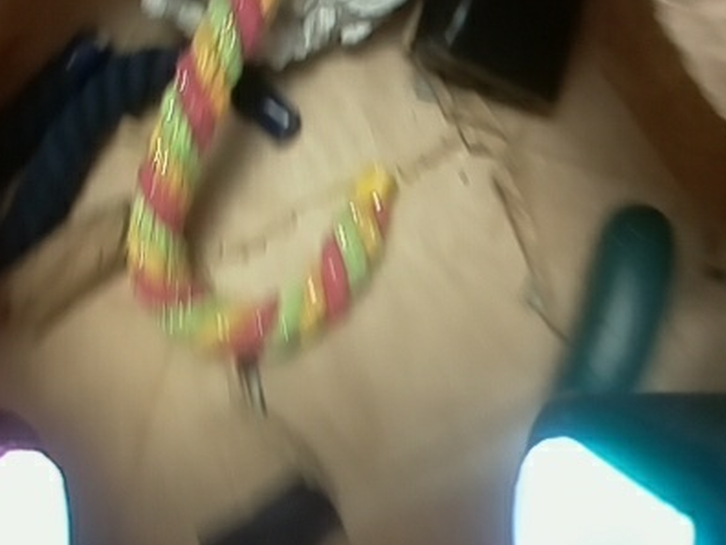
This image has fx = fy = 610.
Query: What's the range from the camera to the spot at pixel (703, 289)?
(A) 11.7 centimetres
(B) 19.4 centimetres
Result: (B) 19.4 centimetres
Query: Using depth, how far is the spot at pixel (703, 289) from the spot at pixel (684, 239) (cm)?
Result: 1.6 centimetres
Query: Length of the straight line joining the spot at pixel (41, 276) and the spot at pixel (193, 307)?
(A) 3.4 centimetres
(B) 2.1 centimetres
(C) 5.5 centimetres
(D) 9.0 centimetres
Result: (C) 5.5 centimetres
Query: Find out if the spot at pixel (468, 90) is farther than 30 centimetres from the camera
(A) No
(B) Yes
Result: (A) No
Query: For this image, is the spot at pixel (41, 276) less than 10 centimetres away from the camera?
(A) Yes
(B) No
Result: (B) No
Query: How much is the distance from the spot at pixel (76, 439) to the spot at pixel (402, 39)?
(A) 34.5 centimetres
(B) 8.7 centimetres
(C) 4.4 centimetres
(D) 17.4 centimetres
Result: (D) 17.4 centimetres
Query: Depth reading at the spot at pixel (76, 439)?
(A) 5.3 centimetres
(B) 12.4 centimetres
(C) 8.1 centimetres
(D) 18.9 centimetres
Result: (D) 18.9 centimetres
